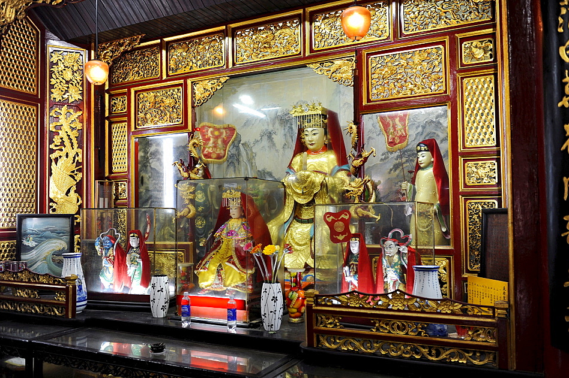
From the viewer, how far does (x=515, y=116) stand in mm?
2365

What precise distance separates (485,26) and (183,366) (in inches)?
146

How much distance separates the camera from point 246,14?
5137 millimetres

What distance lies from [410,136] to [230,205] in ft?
6.24

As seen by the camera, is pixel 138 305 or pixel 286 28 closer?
pixel 138 305

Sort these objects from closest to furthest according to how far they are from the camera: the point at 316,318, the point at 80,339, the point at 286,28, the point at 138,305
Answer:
the point at 316,318, the point at 80,339, the point at 138,305, the point at 286,28

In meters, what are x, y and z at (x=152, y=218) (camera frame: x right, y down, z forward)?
(-1.20, 0.27, 4.36)

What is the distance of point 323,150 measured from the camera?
491cm

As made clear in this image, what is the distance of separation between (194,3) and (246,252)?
2748mm

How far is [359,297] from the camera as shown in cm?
285

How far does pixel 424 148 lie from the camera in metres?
4.44

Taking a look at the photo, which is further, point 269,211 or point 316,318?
point 269,211

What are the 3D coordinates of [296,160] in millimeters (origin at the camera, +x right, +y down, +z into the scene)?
(130, -303, 5038)

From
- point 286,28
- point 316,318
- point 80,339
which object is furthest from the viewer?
point 286,28

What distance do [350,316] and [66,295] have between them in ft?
7.82

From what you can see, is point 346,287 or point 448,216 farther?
point 448,216

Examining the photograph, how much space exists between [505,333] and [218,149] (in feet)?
12.4

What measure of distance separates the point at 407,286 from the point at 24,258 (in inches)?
160

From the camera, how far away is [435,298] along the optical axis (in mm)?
2848

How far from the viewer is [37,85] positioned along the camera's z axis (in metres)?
5.52

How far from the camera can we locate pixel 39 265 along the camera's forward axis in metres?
5.17

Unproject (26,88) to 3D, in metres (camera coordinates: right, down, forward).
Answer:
(-2.88, -1.13, 5.40)

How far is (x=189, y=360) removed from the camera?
298 centimetres
